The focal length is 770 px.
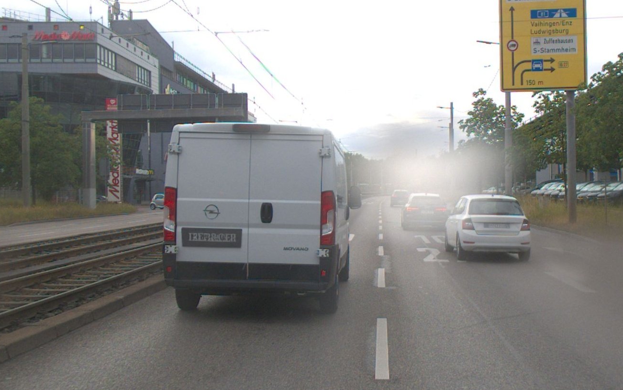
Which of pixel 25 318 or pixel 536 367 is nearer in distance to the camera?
pixel 536 367

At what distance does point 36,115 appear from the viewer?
54.3 meters

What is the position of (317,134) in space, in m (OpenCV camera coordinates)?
(0.07, -0.61, 8.30)

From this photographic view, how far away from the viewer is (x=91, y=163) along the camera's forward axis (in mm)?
58365

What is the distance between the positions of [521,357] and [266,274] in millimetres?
2775

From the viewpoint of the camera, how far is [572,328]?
8.53 meters

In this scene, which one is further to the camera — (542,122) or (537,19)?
(542,122)

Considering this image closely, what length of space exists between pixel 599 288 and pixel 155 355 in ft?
25.5

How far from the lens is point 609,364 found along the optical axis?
22.0 feet

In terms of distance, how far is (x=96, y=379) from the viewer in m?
6.26

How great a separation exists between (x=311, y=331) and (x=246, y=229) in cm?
125

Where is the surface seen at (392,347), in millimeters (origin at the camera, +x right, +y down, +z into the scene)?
(788, 1413, 7479)

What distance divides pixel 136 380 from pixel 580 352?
4.09m

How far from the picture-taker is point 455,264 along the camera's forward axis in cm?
1630

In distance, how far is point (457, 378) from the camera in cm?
634

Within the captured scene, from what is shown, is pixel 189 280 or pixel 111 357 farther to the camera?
pixel 189 280

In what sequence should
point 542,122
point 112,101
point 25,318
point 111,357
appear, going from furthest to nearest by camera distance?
point 112,101 > point 542,122 > point 25,318 > point 111,357

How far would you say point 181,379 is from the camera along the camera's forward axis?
623 centimetres

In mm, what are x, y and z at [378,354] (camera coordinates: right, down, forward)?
(621, 1416, 7178)

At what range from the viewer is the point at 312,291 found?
8.17 meters

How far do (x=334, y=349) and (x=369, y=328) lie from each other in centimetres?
101

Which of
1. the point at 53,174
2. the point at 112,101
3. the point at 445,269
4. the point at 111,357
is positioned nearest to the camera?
the point at 111,357

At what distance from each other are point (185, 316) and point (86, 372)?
2.54m
